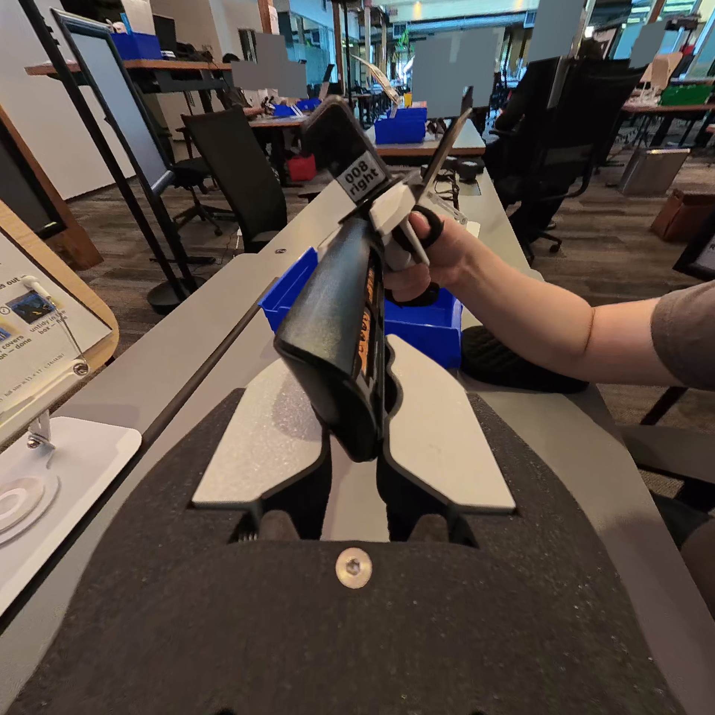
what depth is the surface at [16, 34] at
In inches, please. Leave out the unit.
126.5
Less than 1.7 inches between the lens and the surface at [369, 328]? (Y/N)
N
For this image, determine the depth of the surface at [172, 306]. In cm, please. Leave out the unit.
188.3
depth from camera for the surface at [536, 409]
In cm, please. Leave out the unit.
40.6
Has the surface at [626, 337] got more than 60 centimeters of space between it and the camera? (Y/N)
N
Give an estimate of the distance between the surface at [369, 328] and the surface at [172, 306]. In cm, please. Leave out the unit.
215.3
